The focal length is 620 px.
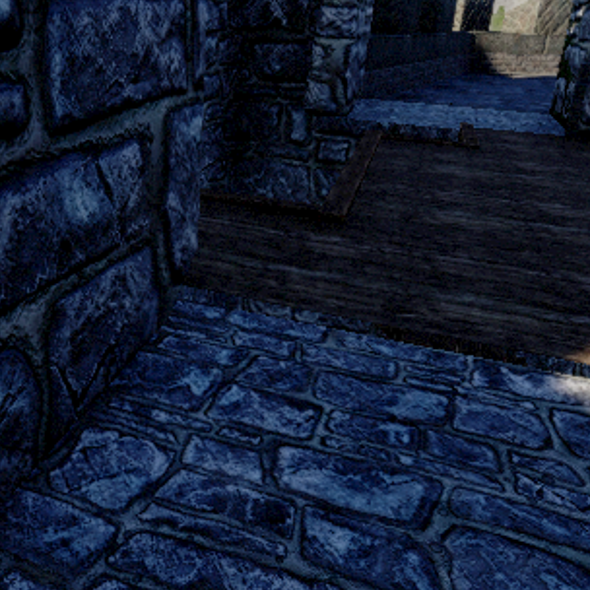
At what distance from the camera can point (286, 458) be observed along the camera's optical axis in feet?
6.87

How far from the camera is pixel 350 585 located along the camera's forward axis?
67.1 inches

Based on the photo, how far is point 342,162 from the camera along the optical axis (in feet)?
28.3

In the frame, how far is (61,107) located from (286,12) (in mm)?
7148

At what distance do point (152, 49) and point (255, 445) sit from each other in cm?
141

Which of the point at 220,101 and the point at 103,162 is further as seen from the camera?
the point at 220,101

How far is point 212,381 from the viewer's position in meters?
2.43

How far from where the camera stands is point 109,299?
7.05 ft

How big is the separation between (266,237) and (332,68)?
484 centimetres

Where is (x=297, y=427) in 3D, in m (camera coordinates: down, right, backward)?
(0.44, -0.01, -2.24)

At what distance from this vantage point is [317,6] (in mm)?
7837

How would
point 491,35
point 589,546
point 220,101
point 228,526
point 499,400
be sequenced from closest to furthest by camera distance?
point 228,526 → point 589,546 → point 499,400 → point 220,101 → point 491,35

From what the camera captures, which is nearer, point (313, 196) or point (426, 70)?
point (313, 196)

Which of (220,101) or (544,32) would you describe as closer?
(220,101)

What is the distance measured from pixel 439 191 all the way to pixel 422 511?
364cm

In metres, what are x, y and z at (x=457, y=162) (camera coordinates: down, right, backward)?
(-1.34, 1.55, -6.25)

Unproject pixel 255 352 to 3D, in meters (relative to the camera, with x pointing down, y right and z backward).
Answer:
(0.23, -0.18, -2.66)

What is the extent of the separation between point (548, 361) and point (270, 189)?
4.47 meters

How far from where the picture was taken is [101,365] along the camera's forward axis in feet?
7.24

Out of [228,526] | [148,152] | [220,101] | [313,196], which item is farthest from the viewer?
[313,196]

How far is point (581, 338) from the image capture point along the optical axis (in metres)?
3.07

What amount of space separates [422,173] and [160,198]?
375 cm

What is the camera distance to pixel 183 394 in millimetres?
2328
